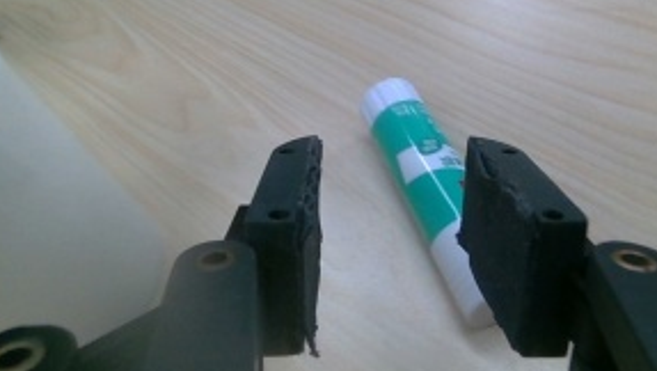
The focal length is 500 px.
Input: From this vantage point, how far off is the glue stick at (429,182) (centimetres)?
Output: 16.4 cm
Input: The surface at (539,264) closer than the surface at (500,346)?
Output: yes
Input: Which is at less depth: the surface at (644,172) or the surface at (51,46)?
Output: the surface at (644,172)
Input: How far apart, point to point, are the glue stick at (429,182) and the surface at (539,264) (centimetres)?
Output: 9.3 cm
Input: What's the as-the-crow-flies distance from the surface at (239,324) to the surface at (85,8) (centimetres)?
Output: 36.1 cm
